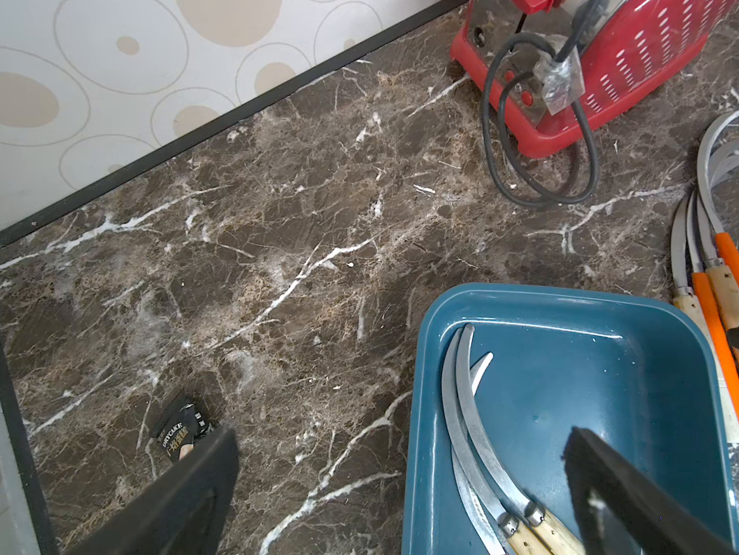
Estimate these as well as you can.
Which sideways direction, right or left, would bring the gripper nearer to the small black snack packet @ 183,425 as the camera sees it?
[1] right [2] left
2
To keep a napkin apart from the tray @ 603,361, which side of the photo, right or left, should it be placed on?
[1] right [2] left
2
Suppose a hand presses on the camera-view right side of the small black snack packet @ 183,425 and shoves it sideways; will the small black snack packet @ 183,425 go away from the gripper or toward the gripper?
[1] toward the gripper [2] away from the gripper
2
